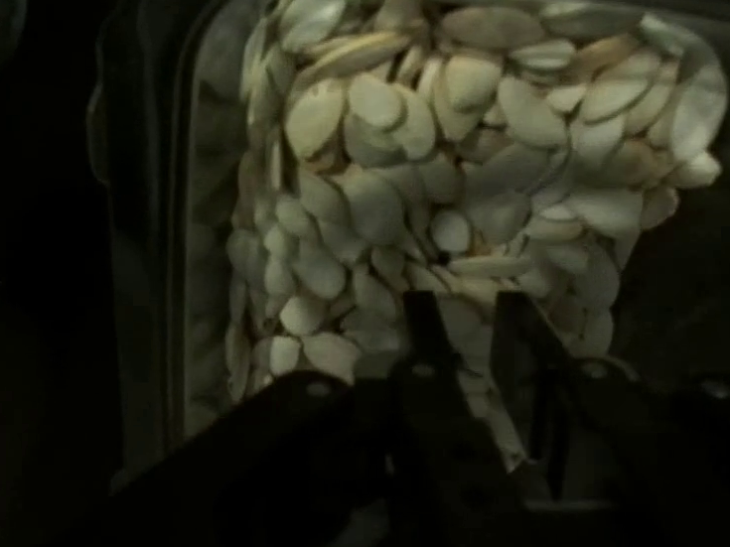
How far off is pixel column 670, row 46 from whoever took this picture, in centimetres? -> 15.4 cm.
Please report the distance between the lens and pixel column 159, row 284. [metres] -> 0.145 m.
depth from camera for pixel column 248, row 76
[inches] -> 5.8 in.
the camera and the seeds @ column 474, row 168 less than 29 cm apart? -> Yes.
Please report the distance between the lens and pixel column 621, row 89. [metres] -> 0.157 m.
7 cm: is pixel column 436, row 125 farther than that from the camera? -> Yes.
